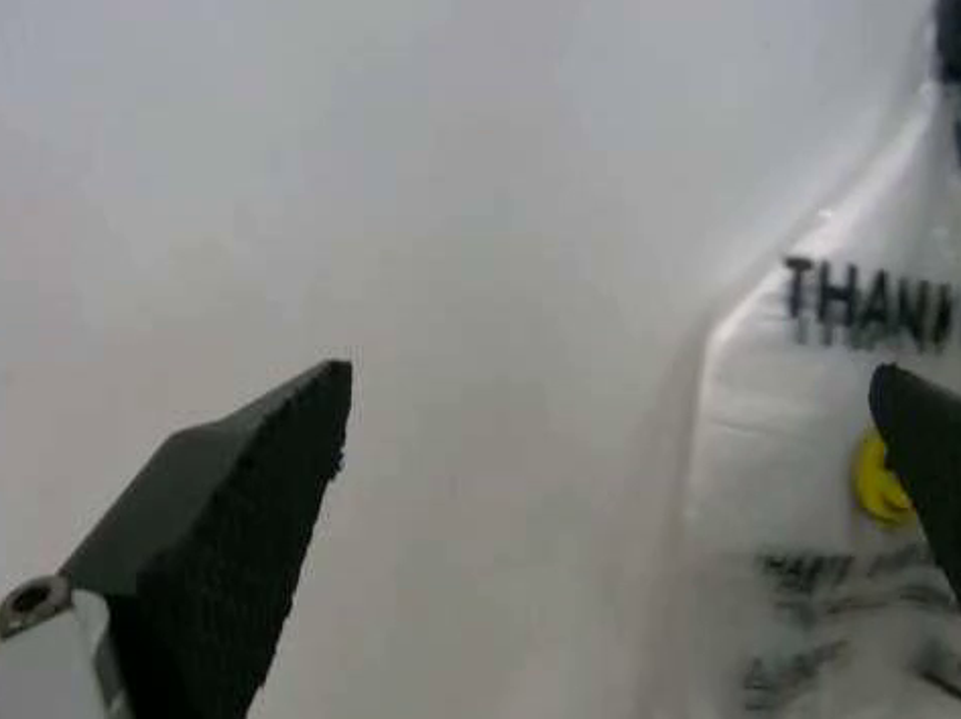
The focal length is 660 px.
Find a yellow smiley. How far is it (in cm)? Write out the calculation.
Position in the image: (880, 494)
Opposite edges: (860, 446), (894, 524)
Apparent size = √((894 − 860)² + (524 − 446)²) = 85 px
True size ≈ 5.6 cm
Distance = focal length × true size / apparent size = 660 × 5.6 / 85 = 43.5 cm
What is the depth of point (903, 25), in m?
0.43
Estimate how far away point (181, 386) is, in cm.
43.5
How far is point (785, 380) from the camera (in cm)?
43.1
